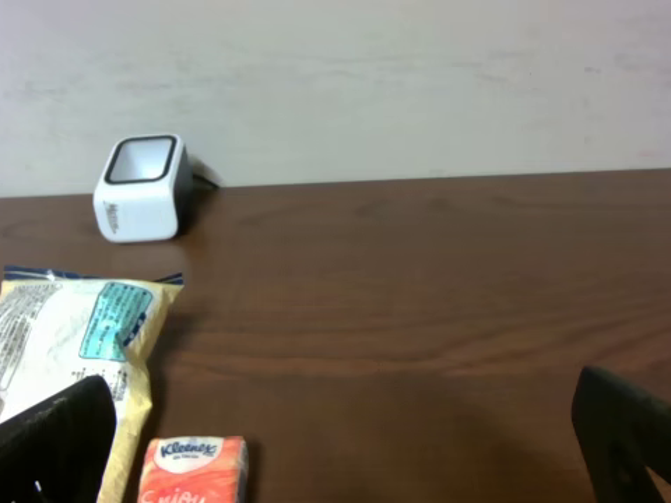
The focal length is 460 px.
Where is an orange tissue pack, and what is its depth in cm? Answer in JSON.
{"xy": [193, 465], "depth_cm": 22.7}
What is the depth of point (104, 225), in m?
0.491
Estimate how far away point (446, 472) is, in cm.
25.1
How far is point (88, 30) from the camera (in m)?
0.525
